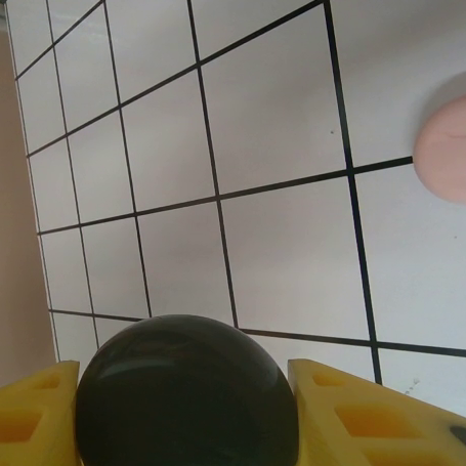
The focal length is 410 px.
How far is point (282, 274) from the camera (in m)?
0.270
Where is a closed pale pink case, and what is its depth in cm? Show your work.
Location: (462, 160)
Edges: (459, 97), (459, 202)
Size in pixels = 202 - 97 = 105 px
Actual size: about 4.6 cm
Distance from the camera = focal length * actual size / size in pixels = 410 * 4.6 / 105 = 18.0 cm
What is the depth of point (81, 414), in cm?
8.3
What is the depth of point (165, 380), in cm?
7.9
